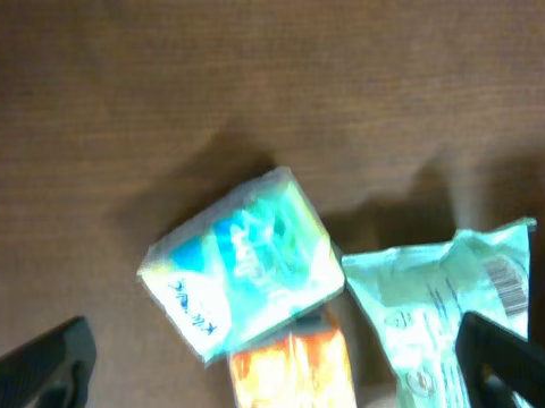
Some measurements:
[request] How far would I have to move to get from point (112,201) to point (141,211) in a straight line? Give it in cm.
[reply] 1.3 cm.
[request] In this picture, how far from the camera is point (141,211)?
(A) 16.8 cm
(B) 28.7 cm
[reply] A
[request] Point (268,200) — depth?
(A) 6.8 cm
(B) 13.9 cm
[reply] B
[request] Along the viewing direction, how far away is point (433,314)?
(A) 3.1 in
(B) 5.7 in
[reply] B
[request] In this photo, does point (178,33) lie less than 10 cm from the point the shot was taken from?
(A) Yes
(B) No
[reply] B
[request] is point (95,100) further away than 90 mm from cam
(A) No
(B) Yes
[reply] B
